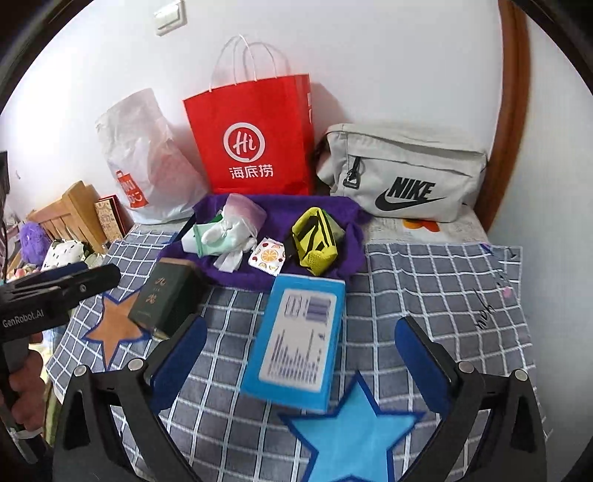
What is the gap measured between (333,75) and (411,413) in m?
0.589

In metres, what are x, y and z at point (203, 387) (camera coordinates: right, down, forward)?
(-0.130, 0.178, 0.243)

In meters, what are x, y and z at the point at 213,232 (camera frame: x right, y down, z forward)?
(-0.144, -0.032, 0.353)

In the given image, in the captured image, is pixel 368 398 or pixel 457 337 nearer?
pixel 368 398

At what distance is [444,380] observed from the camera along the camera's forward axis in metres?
0.060

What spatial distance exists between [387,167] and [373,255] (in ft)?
0.534

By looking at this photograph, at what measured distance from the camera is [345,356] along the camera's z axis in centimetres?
26.4

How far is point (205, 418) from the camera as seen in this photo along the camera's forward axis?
0.212 meters

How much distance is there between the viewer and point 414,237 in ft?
1.311

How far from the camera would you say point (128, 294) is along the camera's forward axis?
0.356 meters

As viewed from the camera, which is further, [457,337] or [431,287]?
[431,287]

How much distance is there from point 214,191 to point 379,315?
1.439 feet

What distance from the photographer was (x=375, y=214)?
1.433ft

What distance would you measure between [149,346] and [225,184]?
0.364 metres

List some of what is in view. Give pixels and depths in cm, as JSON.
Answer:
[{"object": "purple towel", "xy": [289, 211], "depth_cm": 46.4}, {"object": "dark green tin", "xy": [167, 297], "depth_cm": 27.5}, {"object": "blue box", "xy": [300, 334], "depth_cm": 23.4}, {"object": "fruit-print sachet", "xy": [268, 257], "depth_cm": 37.6}, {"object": "yellow-and-black pouch", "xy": [315, 237], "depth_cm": 35.1}]

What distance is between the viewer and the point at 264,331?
0.792ft

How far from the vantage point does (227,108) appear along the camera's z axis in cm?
34.2

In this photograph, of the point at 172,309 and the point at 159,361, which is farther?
the point at 172,309
